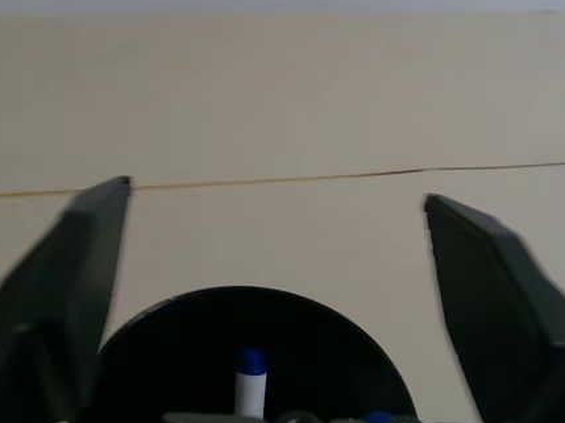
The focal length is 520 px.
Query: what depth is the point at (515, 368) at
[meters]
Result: 0.090 meters.
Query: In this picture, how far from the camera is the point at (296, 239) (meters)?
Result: 0.369 meters.
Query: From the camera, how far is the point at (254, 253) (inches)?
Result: 14.0 inches.
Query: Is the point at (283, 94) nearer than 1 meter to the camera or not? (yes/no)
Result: Yes.
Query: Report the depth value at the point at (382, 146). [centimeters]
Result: 48.1 centimeters.
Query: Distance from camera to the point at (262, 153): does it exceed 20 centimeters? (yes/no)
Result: Yes.
